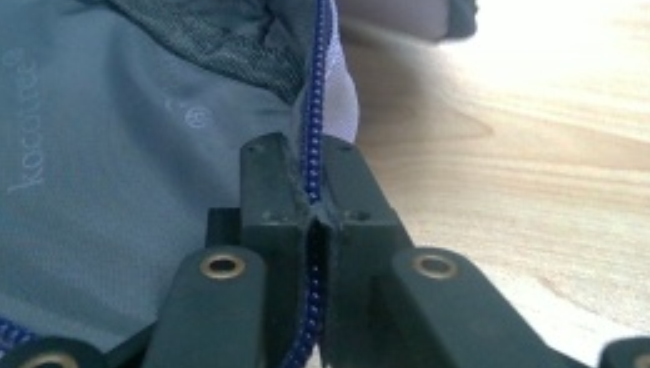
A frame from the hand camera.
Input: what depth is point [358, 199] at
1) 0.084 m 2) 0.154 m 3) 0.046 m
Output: 1
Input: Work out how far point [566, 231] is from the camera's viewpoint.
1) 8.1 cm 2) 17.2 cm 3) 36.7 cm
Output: 2
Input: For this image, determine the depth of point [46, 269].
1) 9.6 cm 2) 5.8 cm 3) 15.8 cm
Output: 1
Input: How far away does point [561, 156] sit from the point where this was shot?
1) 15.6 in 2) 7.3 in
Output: 2
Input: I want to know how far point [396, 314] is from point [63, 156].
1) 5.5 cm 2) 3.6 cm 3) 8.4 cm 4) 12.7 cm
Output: 3
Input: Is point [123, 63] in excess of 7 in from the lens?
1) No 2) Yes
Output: 1
